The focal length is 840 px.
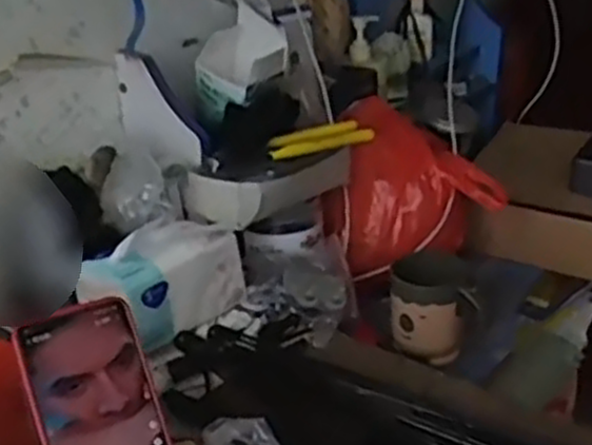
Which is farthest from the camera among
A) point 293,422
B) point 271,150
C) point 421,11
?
point 421,11

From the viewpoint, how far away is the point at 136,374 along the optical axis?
56.5 centimetres

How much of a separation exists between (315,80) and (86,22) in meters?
0.28

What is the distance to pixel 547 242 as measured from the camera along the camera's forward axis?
3.562ft

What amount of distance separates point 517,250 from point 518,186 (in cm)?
33.7

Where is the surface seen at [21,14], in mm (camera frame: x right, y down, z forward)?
(-282, -213, 888)

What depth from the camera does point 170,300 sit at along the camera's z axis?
0.81 m

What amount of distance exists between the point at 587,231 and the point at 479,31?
495 millimetres

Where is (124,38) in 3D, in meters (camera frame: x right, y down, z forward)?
(-0.197, -0.212, 0.992)

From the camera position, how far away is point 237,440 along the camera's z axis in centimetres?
63.4

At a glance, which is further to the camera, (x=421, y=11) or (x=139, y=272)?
(x=421, y=11)

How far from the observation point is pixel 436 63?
1354 mm

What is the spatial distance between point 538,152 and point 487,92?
148 millimetres

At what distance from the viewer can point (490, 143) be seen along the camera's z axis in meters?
1.42

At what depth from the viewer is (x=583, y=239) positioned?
1071 mm

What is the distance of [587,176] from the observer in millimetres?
1167

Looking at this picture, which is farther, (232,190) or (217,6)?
(217,6)

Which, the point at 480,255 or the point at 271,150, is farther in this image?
the point at 480,255

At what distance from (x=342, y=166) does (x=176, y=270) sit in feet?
0.94

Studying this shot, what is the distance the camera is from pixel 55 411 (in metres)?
0.54

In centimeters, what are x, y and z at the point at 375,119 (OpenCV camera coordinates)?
(9.9, -12.7, 104.8)

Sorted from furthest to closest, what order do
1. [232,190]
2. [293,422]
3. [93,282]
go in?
[232,190] → [93,282] → [293,422]

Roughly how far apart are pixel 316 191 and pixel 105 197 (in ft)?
0.84
